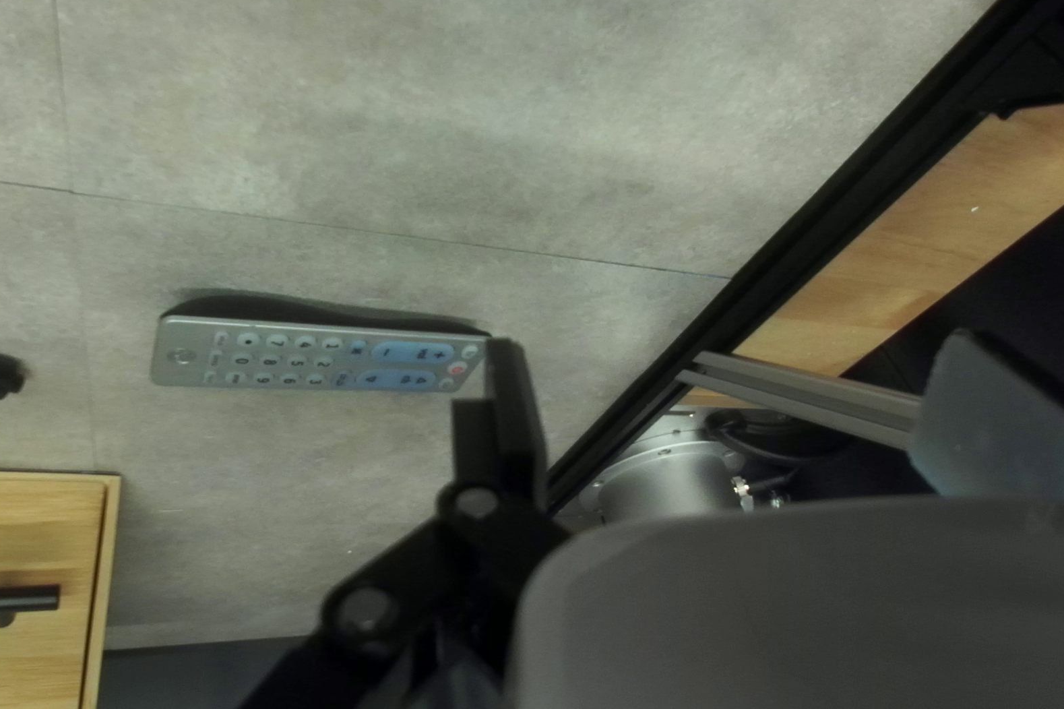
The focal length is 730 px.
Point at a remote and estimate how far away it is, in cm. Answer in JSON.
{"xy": [238, 341], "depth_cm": 30.4}
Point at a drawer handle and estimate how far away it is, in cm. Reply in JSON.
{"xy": [0, 601], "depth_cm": 34.7}
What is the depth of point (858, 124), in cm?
29.4
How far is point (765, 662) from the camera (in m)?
0.069
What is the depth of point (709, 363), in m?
0.386
